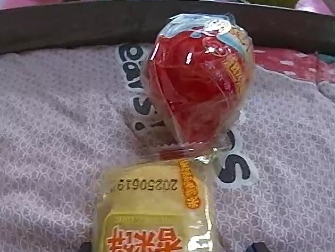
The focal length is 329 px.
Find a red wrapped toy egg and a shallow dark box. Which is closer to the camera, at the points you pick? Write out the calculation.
Red wrapped toy egg: pixel (198, 77), depth: about 12.8 cm
Shallow dark box: pixel (124, 23), depth: about 19.7 cm
Compare the depths: 12.8 < 19.7
Closer: red wrapped toy egg
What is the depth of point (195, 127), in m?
0.137
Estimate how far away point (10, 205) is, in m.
0.131
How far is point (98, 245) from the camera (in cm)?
9.9
